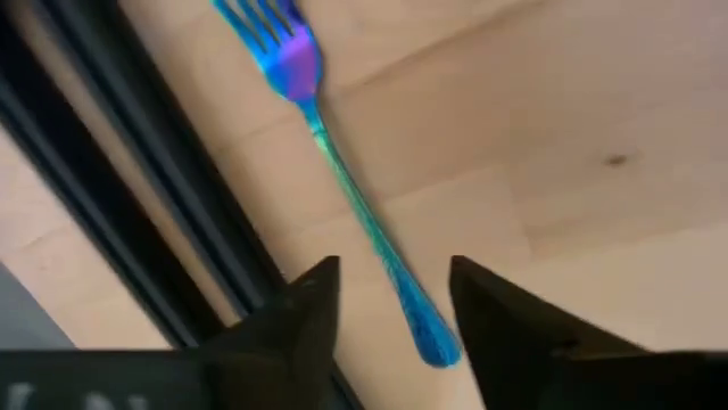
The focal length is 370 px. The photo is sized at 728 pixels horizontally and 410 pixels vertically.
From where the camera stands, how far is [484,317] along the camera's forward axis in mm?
88

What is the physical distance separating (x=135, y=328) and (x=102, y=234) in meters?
0.080

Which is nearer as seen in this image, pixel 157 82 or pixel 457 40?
pixel 457 40

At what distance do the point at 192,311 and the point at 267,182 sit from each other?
83 mm

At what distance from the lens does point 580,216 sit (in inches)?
5.46

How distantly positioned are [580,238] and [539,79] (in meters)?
0.063

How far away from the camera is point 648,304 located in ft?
0.483

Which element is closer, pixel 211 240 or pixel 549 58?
pixel 549 58

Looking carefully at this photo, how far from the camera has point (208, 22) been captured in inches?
5.45

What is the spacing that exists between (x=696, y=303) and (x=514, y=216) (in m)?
0.079

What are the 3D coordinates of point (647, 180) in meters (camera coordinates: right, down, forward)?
(0.099, -0.010, 0.128)

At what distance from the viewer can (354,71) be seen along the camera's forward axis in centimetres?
13.4

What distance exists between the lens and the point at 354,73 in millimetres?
135

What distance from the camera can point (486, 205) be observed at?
0.145 meters

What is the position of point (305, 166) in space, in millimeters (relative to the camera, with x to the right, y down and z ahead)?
(-26, -18, 155)

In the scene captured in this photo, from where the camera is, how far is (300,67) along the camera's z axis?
13.7cm
